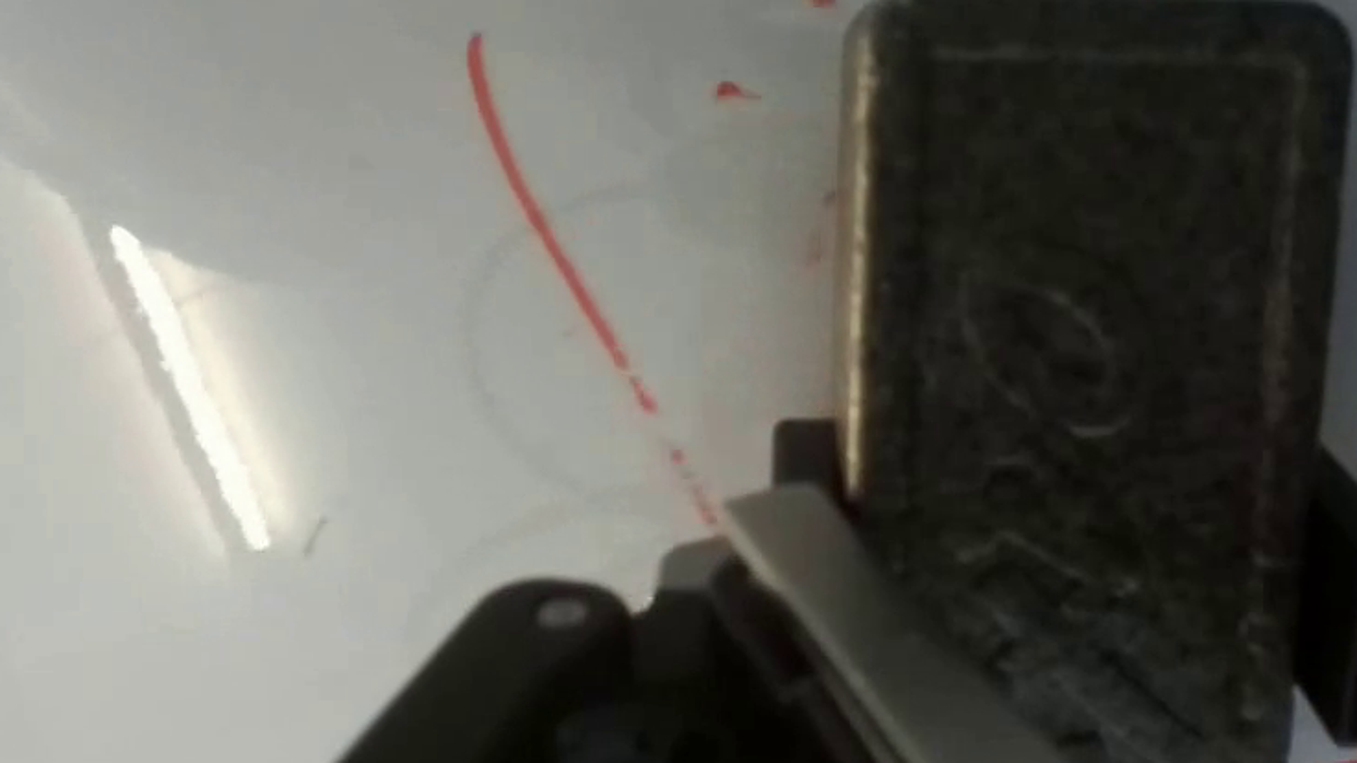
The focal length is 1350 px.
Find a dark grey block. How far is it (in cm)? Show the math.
Pixel: (1090, 139)
Edge pixels: (841, 385), (1318, 409)
Apparent span = √((1318 − 841)² + (409 − 385)²) = 478 px
True span ≈ 4.9 cm
Distance = focal length × true span / apparent span = 1350 × 4.9 / 478 = 13.8 cm
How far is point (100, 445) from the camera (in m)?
0.186
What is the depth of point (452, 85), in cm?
17.8
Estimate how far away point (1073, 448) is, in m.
0.140
